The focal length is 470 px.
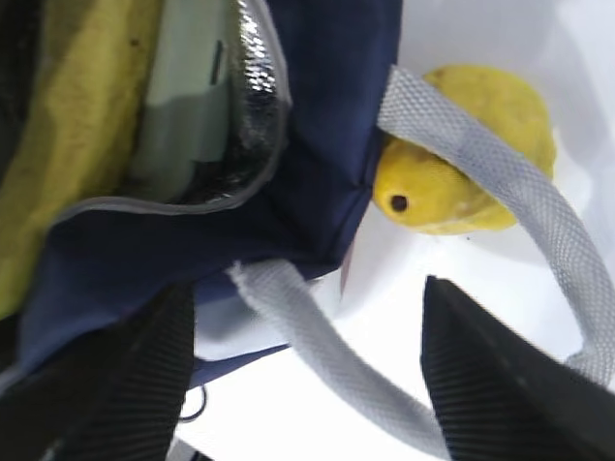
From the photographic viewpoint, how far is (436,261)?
243 millimetres

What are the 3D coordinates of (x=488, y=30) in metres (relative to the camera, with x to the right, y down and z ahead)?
(0.081, -0.089, 0.210)

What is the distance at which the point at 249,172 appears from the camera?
0.680 ft

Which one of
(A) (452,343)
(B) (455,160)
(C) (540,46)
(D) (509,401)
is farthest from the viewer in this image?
(C) (540,46)

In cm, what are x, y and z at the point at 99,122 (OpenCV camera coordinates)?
(-7.8, -4.1, 17.9)

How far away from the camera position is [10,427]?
6.3cm

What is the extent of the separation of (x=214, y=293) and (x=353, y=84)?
0.082m

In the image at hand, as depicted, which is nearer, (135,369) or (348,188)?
(135,369)

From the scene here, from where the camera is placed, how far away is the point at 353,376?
15.9 cm

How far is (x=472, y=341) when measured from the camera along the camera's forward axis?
0.090m

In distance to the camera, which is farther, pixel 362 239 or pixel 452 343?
pixel 362 239

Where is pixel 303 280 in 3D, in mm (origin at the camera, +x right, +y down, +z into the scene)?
(-1, 18, 172)

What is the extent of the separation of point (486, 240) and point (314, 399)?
5.55 inches

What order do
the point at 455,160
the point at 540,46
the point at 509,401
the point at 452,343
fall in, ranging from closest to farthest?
the point at 509,401
the point at 452,343
the point at 455,160
the point at 540,46

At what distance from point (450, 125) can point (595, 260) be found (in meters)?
0.062

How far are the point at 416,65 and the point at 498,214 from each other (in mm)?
95

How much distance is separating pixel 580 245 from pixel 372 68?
85mm

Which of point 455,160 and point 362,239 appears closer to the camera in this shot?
point 455,160

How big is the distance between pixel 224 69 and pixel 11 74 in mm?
108

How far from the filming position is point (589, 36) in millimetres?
197

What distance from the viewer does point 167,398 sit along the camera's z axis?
0.103m

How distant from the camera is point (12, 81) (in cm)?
22.3

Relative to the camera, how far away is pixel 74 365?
81mm
